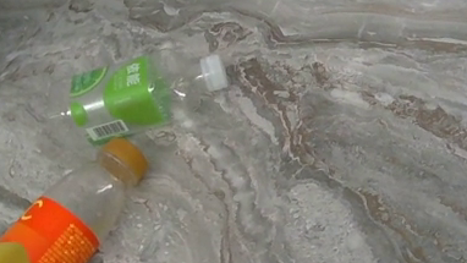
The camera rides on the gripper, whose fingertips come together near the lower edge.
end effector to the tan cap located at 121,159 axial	25.0 cm
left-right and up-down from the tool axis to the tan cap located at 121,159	11.2 cm left, 14.8 cm down
